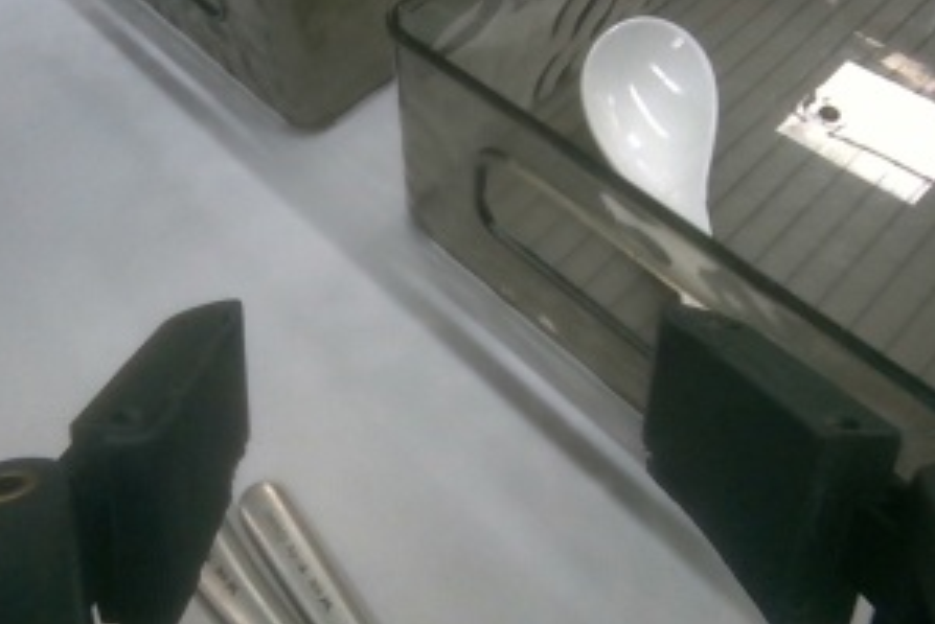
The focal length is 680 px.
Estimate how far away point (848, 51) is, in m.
0.242
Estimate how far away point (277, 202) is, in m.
0.231
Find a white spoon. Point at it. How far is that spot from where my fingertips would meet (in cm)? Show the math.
Where the fingertips would meet: at (439, 341), depth ≈ 11.2 cm
White spoon: at (657, 105), depth ≈ 21.5 cm
Forward = object depth − fingertip depth = 21.5 − 11.2 = 10.3 cm
Right of the fingertips ≈ 7.7 cm
Down from the fingertips ≈ -6.8 cm
Straight-line distance = √(forward² + right² + down²) = √(10.3² + 7.7² + (-6.8)²) = 14.5 cm
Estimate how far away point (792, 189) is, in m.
0.215
